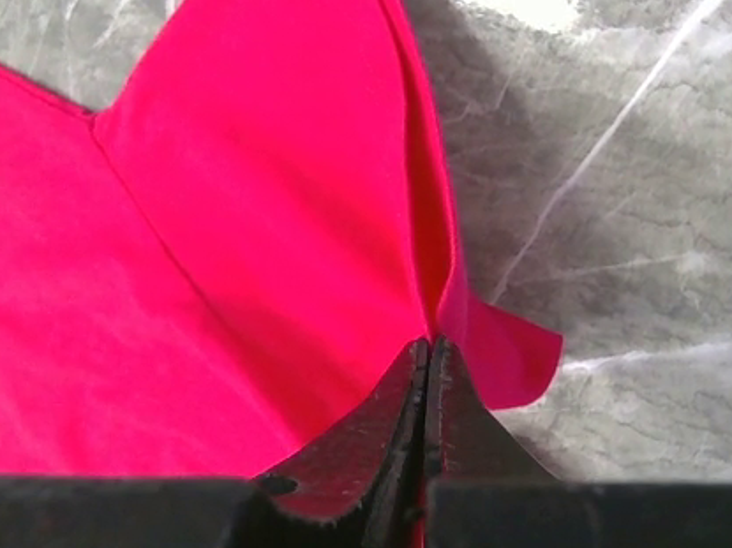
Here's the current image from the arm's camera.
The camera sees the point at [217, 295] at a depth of 0.257 m.
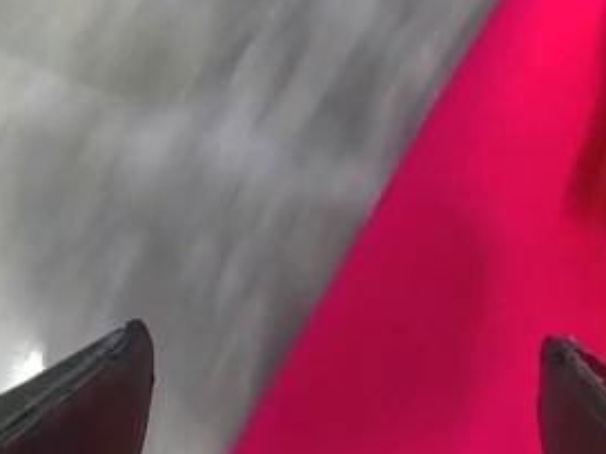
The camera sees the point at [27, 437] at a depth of 0.102 m.
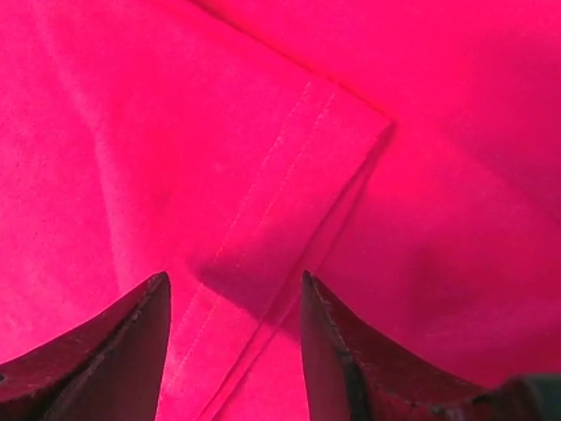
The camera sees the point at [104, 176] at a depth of 0.156 m.
